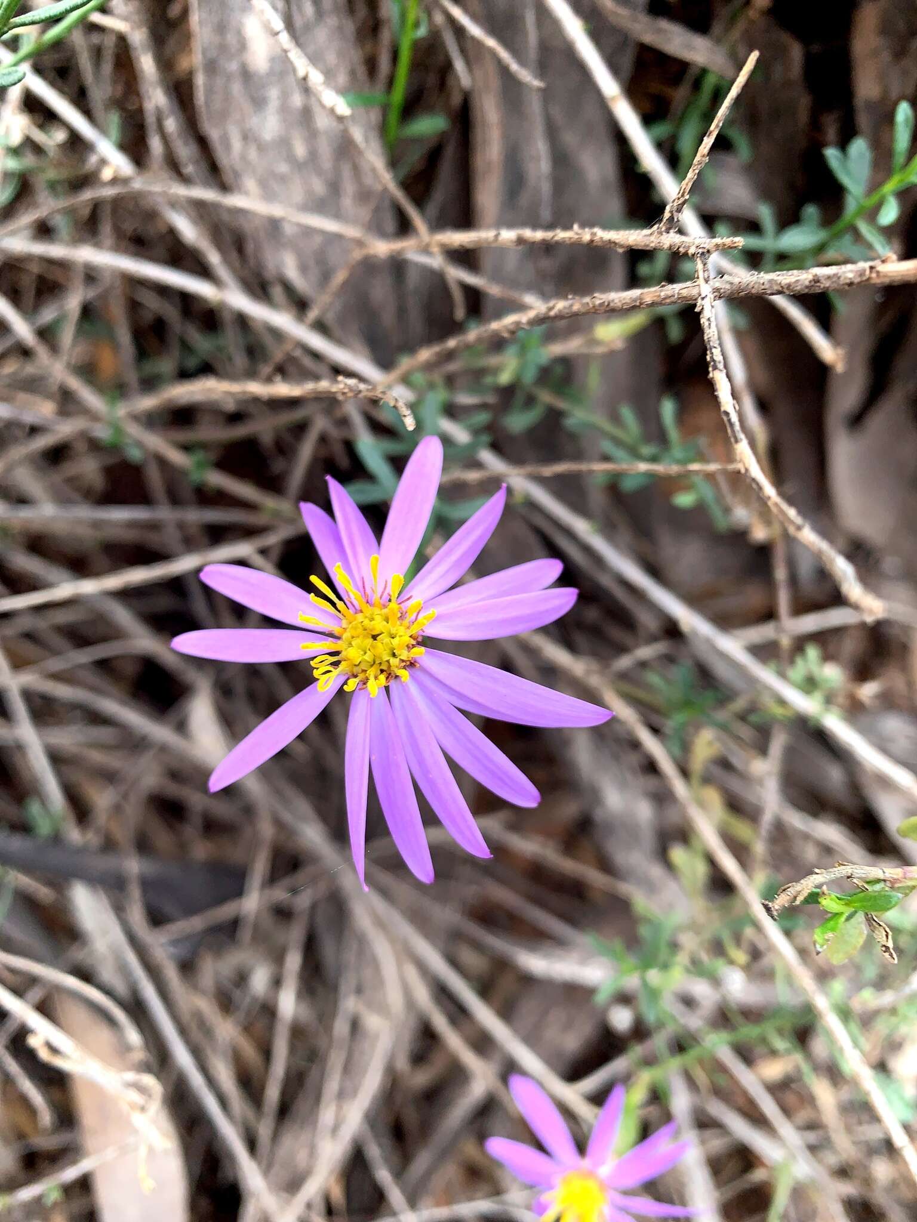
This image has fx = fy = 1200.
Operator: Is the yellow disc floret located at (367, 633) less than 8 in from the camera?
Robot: Yes.
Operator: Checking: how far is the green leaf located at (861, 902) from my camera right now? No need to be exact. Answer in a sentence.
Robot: It's about 3 in away.
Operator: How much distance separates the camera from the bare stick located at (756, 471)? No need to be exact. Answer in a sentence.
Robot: It's 4 in away.
